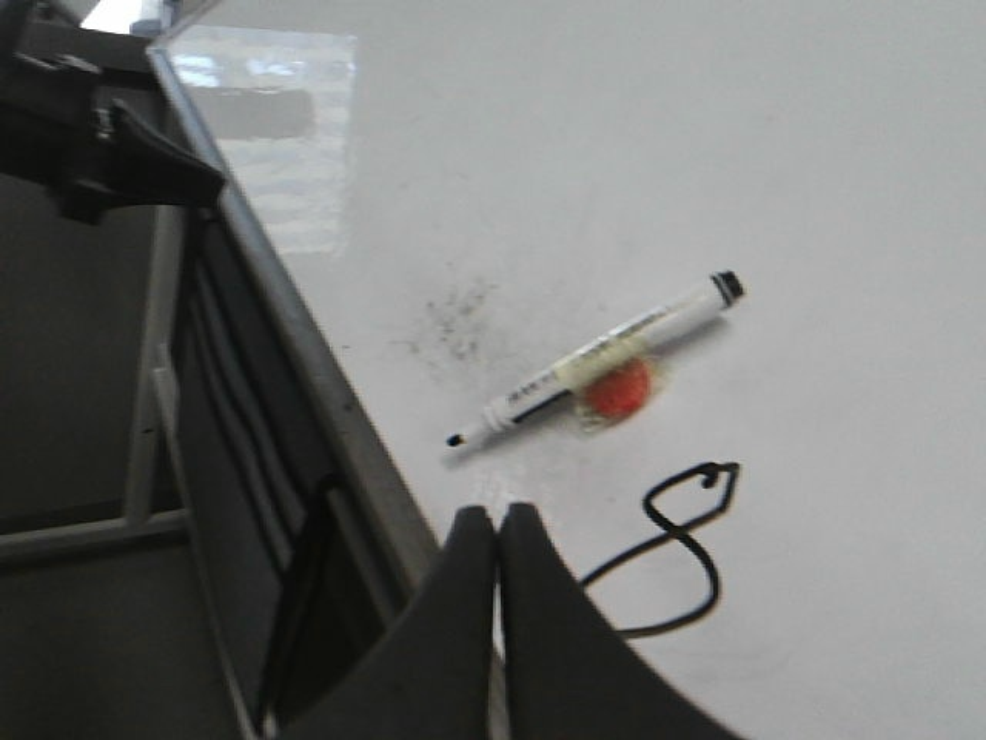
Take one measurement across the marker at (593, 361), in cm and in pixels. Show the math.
Real size: about 14.5 cm
Endpoints: (446, 442), (739, 282)
Apparent size = sqrt((739 - 446)^2 + (442 - 282)^2) = 334 px
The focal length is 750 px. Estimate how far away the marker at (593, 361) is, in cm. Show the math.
Distance from the camera = focal length * real size / apparent size = 750 * 14.5 / 334 = 32.6 cm
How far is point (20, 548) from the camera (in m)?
1.162
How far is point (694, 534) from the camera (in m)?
0.275
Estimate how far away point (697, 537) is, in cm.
27.4
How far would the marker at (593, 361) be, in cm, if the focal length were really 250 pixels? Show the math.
Distance from the camera = focal length * real size / apparent size = 250 * 14.5 / 334 = 10.9 cm
